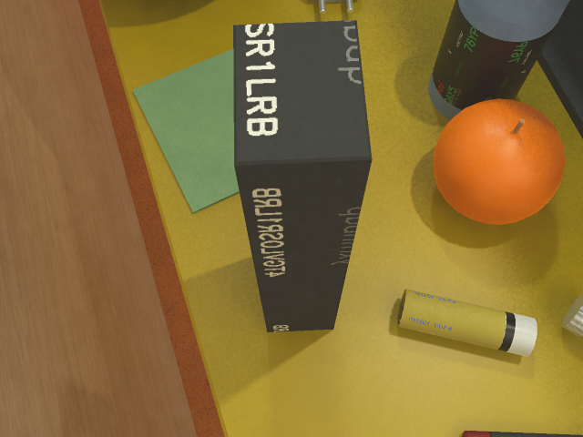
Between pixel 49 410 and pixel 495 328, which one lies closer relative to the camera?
pixel 495 328

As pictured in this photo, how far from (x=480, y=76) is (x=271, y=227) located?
202 millimetres

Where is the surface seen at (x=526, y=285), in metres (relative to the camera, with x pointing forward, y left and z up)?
(0.350, -0.135, -0.038)

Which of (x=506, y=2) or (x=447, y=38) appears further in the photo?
(x=447, y=38)

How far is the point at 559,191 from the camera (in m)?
0.37

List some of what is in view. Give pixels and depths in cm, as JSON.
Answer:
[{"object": "battery", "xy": [467, 322], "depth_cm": 32.1}]

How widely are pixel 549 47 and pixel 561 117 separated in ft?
0.17

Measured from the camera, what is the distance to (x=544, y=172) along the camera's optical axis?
315mm

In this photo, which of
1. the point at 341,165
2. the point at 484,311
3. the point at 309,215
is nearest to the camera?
the point at 341,165

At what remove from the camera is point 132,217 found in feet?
3.71

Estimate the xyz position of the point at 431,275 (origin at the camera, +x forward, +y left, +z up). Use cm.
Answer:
(35.3, -8.1, -3.3)

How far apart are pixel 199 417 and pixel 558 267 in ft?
2.72

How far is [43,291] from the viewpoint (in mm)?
459

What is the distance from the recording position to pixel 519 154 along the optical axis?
312mm

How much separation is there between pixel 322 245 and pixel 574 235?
211mm

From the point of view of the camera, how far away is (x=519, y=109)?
0.32 m

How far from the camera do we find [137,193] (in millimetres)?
1228

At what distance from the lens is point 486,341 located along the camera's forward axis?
322 mm
